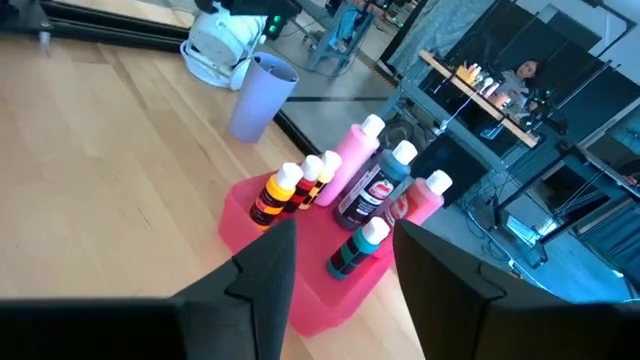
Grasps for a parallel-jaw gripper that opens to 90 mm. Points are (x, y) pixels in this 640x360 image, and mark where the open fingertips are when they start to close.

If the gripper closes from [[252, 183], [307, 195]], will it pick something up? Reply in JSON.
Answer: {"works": true}

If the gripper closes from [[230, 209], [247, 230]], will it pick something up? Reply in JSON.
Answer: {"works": false, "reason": "finger_hits_object"}

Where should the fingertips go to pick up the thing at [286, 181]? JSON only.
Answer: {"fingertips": [[257, 169], [303, 207]]}

